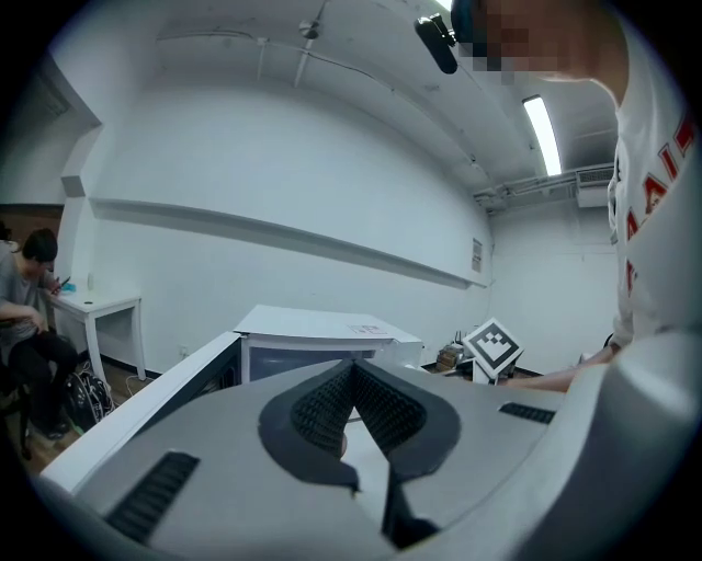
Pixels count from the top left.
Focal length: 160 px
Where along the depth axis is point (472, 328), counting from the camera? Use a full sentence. The picture puts point (472, 328) at a depth of 278 centimeters.
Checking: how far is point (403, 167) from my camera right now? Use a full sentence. From the viewpoint of this photo, point (403, 167) is 166 centimeters away.
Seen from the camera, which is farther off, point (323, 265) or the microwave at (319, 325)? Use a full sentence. When point (323, 265) and the microwave at (319, 325) are compared by camera distance, the farther is point (323, 265).
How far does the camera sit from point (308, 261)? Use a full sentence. In this image, the depth of point (308, 261) is roughly 140 centimeters.
